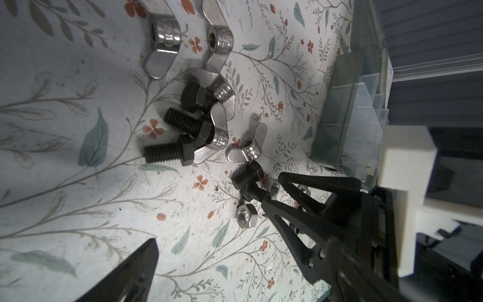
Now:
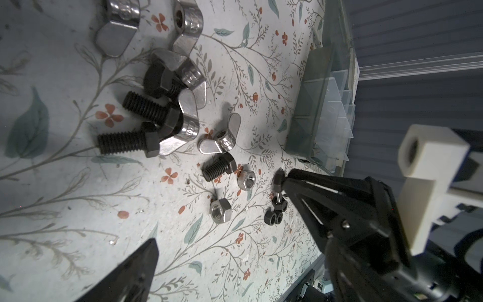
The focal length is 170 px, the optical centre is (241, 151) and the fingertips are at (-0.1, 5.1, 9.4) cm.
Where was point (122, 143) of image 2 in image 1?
[163, 153]
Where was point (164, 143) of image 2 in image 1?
[197, 152]
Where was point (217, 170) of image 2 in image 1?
[245, 177]
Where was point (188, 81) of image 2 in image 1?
[219, 95]
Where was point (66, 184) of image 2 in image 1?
[118, 188]
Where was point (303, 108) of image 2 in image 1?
[329, 115]
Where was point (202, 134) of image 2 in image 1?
[230, 143]
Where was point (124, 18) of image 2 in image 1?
[167, 45]
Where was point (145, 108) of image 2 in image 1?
[183, 121]
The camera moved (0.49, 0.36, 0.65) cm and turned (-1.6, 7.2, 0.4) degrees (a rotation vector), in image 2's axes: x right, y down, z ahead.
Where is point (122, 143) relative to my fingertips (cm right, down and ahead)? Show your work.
Match in image 1: (163, 153)
Lens distortion: small
Corrected for the turn = (163, 153) rotated by (1.6, -7.2, -0.4) degrees = (135, 149)
Parallax in x = 135 - 122 = 13 px
Pixels from centre = 135 - 241 = -106 px
Depth = (focal length * move right - pixels from centre * move ahead) / parallax = (170 * 0.49 - (-106) * 0.65) / 13 = (83.3 - (-68.9)) / 13 = 152.2 / 13 = 11.7 cm
Right of the camera = (x - centre x) * depth / focal length = (122 - 241) * 11.7 / 170 = -8.2 cm
Down from the camera = (y - centre y) * depth / focal length = (143 - 151) * 11.7 / 170 = -0.6 cm
Offset = (right, down, depth) - fingertips = (-8.2, -0.6, 11.7) - (-0.1, 5.1, 9.4) = (-8.1, -5.7, 2.3) cm
Between the fingers? no
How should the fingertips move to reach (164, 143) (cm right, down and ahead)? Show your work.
Match in image 1: (197, 152)
Lens distortion: small
Corrected for the turn = (197, 152) rotated by (1.6, -7.2, -0.4) degrees = (173, 148)
Parallax in x = 173 - 164 = 9 px, too small to triangulate
Depth: about 13.6 cm
Right of the camera = (x - centre x) * depth / focal length = (164 - 241) * 13.6 / 170 = -6.2 cm
Down from the camera = (y - centre y) * depth / focal length = (143 - 151) * 13.6 / 170 = -0.6 cm
Offset = (right, down, depth) - fingertips = (-6.2, -0.6, 13.6) - (-0.1, 5.1, 9.4) = (-6.1, -5.7, 4.2) cm
Between the fingers? no
